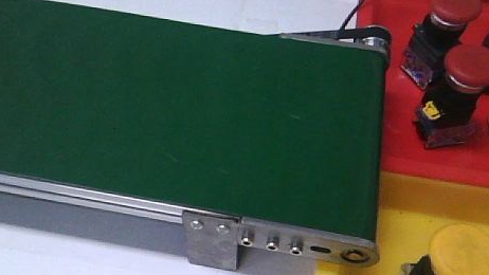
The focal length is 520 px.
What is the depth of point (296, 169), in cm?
31.4
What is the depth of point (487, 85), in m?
0.348
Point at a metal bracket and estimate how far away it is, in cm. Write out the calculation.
Location: (212, 235)
Endpoints: (186, 237), (237, 244)
Apparent size = sqrt((237 - 186)**2 + (244 - 237)**2) = 51 px
Physical size ~ 3.2 cm
Depth = focal length * physical size / apparent size = 520 * 3.2 / 51 = 32.6 cm
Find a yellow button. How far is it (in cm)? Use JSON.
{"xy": [466, 259], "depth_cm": 27.6}
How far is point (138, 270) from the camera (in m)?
0.354
